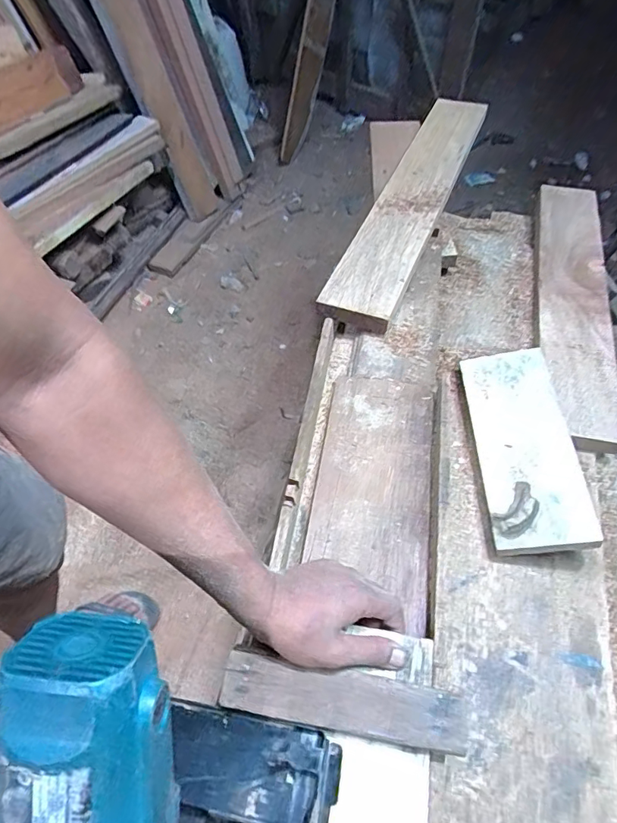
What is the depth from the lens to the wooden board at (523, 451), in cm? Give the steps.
Edges: (509, 351), (547, 553)
Physical size across the view ≈ 25.7 cm
Apparent size = √((547 - 509)² + (553 - 351)²) = 206 px
Focal length ≈ 490 px
Depth = focal length · physical size / apparent size = 490 · 25.7 / 206 = 61.1 cm
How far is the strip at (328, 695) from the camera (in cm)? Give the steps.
Edges: (224, 674), (467, 727)
Physical size across the view ≈ 19.8 cm
Apparent size = √((467 - 224)² + (727 - 674)²) = 249 px
Depth = focal length · physical size / apparent size = 490 · 19.8 / 249 = 39.0 cm
